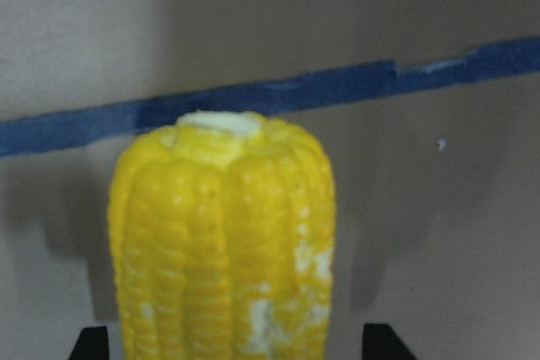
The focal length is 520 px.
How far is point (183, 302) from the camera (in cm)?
12.0
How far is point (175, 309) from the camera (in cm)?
12.1
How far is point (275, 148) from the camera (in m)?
0.122
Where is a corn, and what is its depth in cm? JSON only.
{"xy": [223, 205], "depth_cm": 11.6}
